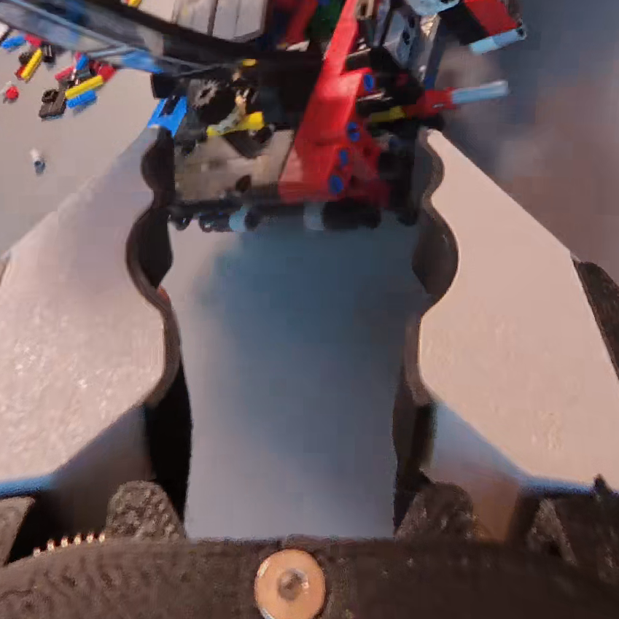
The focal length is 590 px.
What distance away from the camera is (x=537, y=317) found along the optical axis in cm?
8.5

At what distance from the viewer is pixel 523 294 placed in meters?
0.09

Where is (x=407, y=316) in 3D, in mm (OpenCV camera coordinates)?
(31, 0, 192)

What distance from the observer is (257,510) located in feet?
0.61

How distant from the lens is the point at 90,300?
8.5 centimetres

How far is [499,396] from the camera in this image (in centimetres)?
7.6

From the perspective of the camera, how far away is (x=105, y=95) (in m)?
0.30

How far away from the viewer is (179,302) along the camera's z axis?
22.6 cm

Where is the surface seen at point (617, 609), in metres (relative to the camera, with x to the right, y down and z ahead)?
(0.026, 0.024, 0.056)

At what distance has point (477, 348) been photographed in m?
0.08

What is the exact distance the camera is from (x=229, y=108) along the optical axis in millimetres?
158

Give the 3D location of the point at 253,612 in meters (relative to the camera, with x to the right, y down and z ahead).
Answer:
(-0.005, 0.024, 0.055)
